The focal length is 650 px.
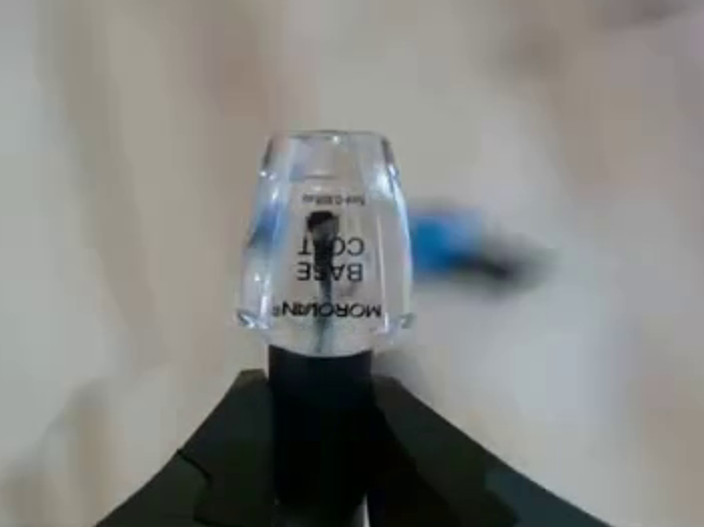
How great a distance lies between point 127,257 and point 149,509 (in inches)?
9.26

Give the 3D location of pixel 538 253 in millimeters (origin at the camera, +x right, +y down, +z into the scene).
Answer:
(71, -3, 266)

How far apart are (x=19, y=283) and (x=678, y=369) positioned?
274 mm

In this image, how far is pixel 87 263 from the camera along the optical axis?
280 mm

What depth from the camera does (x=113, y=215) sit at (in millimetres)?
283

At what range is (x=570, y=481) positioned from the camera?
0.25 m

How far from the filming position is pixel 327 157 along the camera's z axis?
0.09 m

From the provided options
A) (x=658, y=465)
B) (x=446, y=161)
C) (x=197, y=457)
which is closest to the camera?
(x=197, y=457)

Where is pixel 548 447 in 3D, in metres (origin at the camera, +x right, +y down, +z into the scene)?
(0.072, 0.069, 0.252)

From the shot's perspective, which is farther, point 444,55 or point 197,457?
point 444,55

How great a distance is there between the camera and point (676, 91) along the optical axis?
27.4 centimetres

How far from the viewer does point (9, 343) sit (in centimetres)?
27.6

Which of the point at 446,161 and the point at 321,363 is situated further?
the point at 446,161

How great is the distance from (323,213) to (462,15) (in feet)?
0.75

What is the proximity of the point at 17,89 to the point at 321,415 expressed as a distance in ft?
0.93

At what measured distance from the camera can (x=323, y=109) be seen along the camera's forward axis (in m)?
0.28

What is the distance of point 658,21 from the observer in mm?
280
